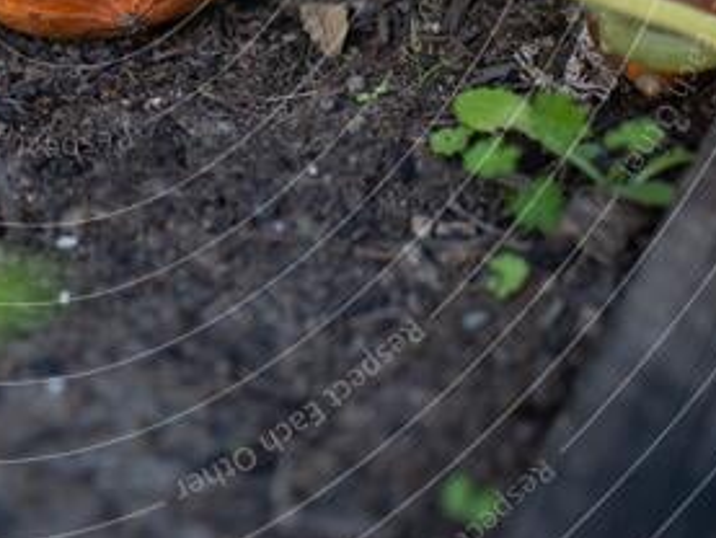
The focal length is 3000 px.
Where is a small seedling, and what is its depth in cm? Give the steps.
Location: (554, 159)
Edges: (430, 143), (675, 172)
Apparent span = √((675 - 430)² + (172 - 143)²) = 247 px
Actual span ≈ 11.8 cm
Depth = focal length · actual span / apparent span = 3000 · 11.8 / 247 = 143.3 cm
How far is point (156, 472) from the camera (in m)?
1.276
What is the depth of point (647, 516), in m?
1.206
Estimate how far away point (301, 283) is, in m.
1.386
